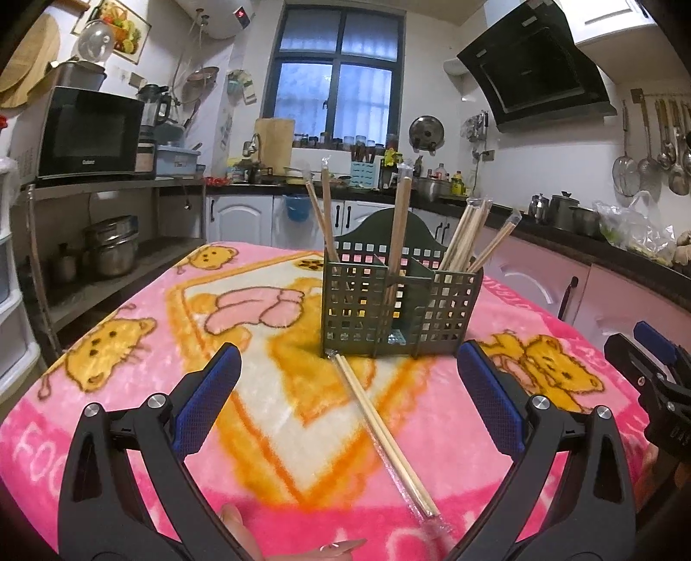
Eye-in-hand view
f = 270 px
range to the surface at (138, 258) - 946 millimeters
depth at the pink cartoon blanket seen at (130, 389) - 171 millimeters
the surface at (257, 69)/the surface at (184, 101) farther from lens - The surface at (257, 69)
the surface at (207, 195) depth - 1388 millimeters
